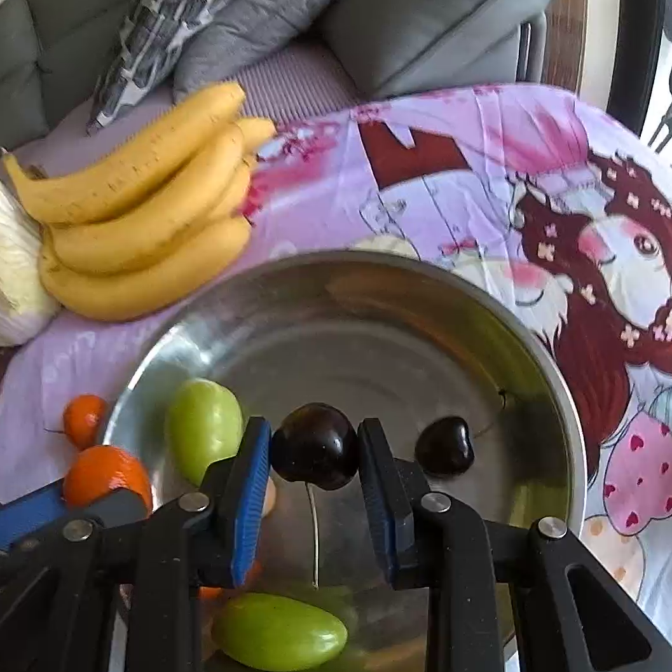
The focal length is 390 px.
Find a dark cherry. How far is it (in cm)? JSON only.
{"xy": [314, 447], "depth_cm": 11.0}
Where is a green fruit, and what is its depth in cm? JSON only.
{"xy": [268, 633], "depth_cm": 11.9}
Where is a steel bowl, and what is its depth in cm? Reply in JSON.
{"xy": [395, 340], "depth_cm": 21.0}
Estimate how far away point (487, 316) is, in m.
0.176
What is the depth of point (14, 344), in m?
0.277
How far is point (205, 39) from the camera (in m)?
0.415
